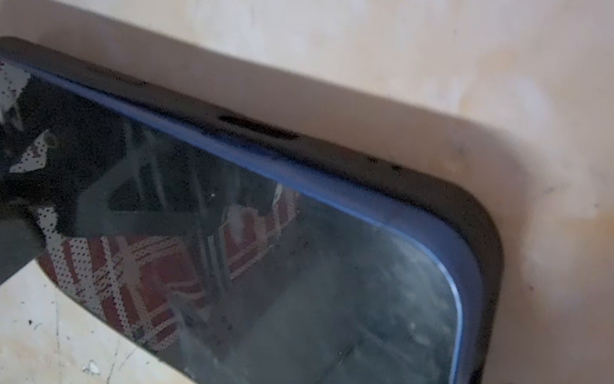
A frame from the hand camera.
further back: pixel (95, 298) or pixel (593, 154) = pixel (95, 298)
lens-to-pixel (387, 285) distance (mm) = 82
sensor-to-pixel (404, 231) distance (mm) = 77
